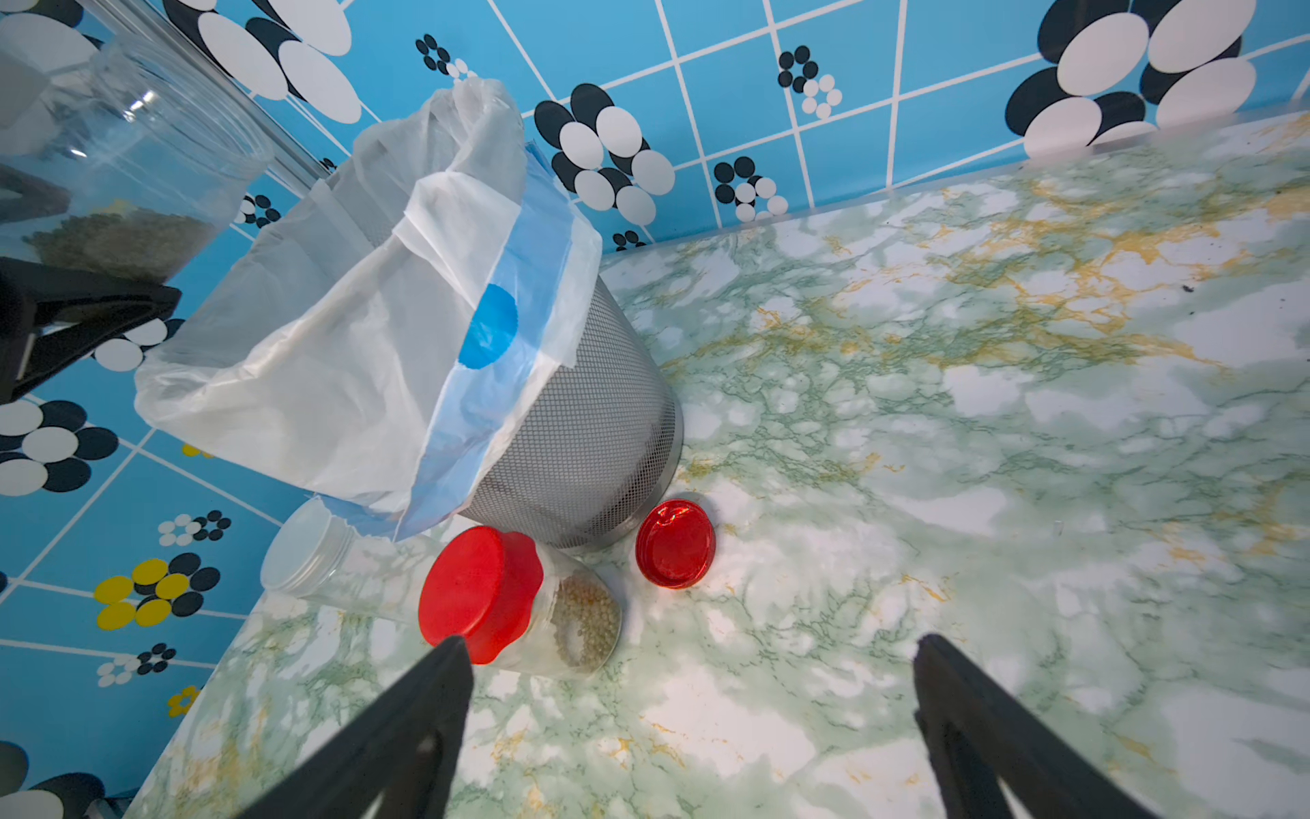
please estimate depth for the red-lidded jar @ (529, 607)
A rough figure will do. 27 cm
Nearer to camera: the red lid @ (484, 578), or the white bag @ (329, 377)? the white bag
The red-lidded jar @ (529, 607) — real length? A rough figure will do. 13 cm
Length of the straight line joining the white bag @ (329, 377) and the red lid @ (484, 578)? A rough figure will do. 13 cm
